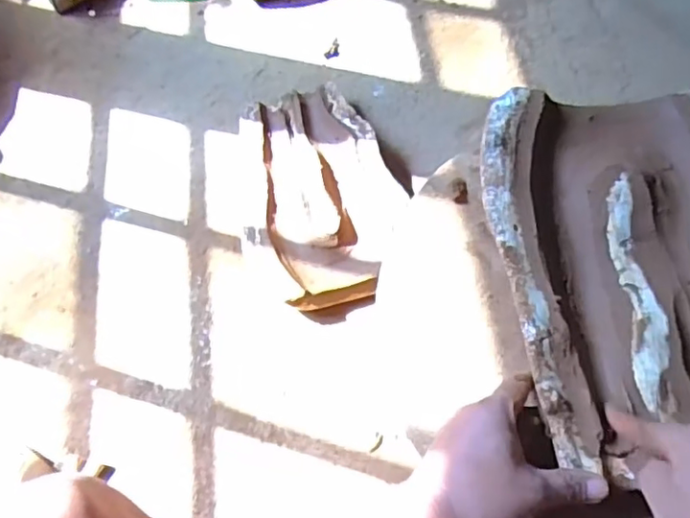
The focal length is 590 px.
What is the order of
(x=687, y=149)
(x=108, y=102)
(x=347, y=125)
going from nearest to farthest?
(x=687, y=149) → (x=347, y=125) → (x=108, y=102)

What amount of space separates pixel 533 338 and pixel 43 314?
696mm

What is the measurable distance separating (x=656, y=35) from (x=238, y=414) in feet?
2.939

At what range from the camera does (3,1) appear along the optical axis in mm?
1068

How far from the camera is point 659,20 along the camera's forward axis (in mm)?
1005

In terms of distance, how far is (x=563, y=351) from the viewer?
43.1 cm

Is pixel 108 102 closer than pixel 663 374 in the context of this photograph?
No

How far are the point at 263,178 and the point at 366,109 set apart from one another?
0.218m

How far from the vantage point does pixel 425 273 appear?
0.795m

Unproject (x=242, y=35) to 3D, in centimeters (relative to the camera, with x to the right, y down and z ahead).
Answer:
(-17.4, -38.1, 101.2)

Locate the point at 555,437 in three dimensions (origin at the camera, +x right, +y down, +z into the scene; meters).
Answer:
(0.149, 0.127, 0.422)

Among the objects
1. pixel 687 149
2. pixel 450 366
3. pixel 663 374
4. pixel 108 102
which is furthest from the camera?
pixel 108 102

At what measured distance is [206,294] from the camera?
2.757ft

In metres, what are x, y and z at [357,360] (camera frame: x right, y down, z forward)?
(0.017, 0.134, 0.787)

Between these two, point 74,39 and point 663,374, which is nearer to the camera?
point 663,374

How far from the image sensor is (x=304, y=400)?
2.531 ft

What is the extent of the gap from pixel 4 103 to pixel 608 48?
3.281 feet

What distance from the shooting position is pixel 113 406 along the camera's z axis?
30.70 inches

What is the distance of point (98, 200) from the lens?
35.57 inches

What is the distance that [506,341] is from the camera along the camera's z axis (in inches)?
19.69

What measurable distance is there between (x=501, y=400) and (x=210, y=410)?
18.50 inches

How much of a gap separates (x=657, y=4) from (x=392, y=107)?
50.5cm
